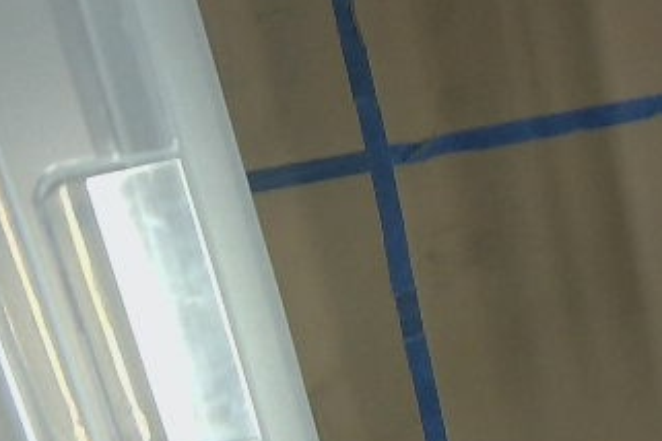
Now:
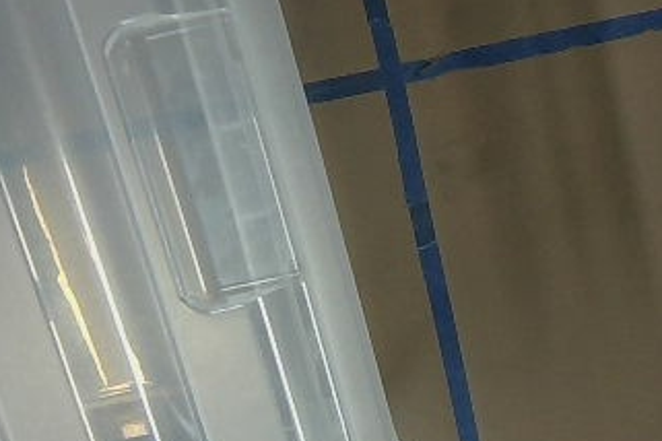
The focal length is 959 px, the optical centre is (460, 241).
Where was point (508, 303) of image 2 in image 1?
[501, 400]
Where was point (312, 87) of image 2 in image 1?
[292, 170]
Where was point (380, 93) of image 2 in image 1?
[366, 176]
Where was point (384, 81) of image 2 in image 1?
[370, 163]
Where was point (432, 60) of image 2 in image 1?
[422, 142]
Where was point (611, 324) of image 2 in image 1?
[611, 423]
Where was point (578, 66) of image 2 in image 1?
[582, 152]
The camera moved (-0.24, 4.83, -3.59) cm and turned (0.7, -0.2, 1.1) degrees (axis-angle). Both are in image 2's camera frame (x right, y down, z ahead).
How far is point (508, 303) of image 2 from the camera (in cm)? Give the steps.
Match in image 1: (501, 400)
Lens distortion: small
With the camera's turn undone = (501, 400) rotated by (-0.7, 0.2, -1.1) degrees = (508, 411)
Shift in y = 411 - 303 = 108 px
Pixels from centre = 411 - 241 = 170 px
Depth = (focal length × move down - pixels from centre × move ahead) / shift = (959 × 4.83 - 170 × (-3.59)) / 108 = (4631.97 - (-610.3)) / 108 = 5242.27 / 108 = 48.5 cm
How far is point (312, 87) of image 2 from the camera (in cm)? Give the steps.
Match in image 1: (292, 170)
Lens distortion: small
With the camera's turn undone = (292, 170) rotated by (-0.7, 0.2, -1.1) degrees = (294, 185)
Shift in y = 185 - 87 = 98 px
Pixels from centre = 185 - 241 = -56 px
Depth = (focal length × move down - pixels from centre × move ahead) / shift = (959 × 4.83 - (-56) × (-3.59)) / 98 = (4631.97 - 201.04) / 98 = 4430.93 / 98 = 45.2 cm
